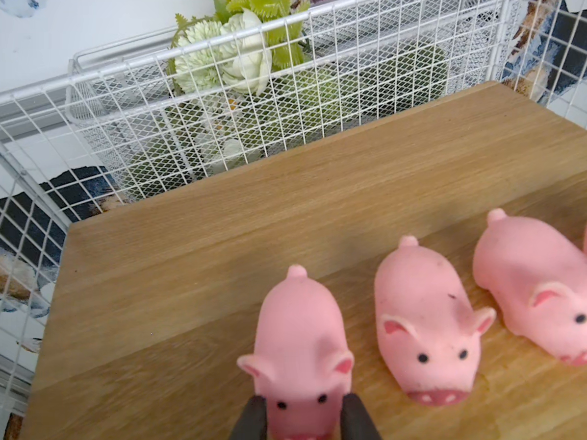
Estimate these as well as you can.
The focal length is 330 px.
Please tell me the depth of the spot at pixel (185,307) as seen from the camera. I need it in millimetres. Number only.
144
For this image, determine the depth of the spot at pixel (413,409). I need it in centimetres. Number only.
10.2
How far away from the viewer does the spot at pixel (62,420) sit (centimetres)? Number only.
12.0
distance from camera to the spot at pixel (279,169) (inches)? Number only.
7.7
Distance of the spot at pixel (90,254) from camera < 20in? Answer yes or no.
yes
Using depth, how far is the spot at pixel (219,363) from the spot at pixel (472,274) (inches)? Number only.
4.0
